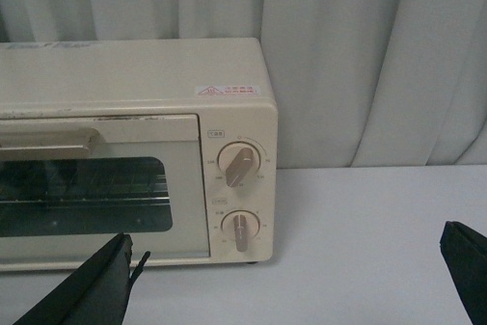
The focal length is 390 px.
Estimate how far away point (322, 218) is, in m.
0.500
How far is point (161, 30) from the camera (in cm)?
46.3
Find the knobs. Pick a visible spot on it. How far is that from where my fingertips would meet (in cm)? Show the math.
Where the fingertips would meet: pixel (270, 235), depth ≈ 10.0 cm
Knobs: pixel (240, 166), depth ≈ 32.3 cm
Forward = object depth − fingertip depth = 32.3 − 10.0 = 22.3 cm
Right of the fingertips ≈ -0.8 cm
Down from the fingertips ≈ -0.8 cm
Straight-line distance = √(forward² + right² + down²) = √(22.3² + (-0.8)² + (-0.8)²) = 22.3 cm
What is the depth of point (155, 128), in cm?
30.7
